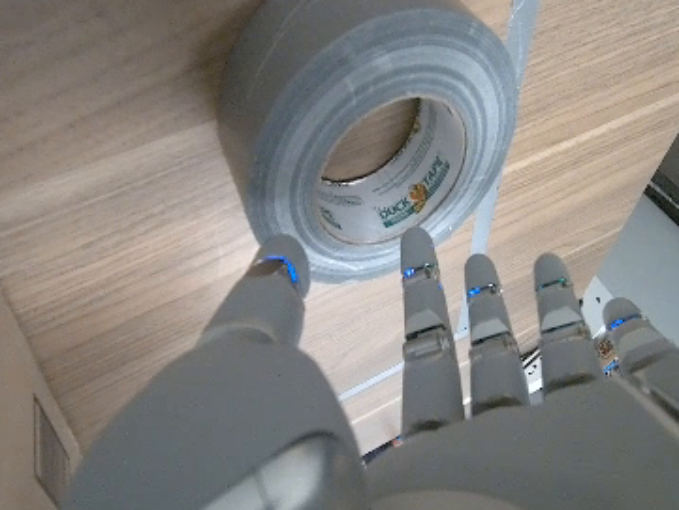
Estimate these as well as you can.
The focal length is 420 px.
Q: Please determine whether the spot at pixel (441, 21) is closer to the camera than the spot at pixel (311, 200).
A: yes
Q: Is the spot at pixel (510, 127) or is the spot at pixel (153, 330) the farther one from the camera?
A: the spot at pixel (153, 330)
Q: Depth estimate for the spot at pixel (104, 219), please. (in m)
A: ~0.222m
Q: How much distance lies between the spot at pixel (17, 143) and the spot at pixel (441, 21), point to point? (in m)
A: ~0.170m
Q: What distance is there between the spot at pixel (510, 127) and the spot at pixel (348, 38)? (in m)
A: ~0.098m
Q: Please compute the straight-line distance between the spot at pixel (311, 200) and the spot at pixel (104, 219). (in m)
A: ~0.105m
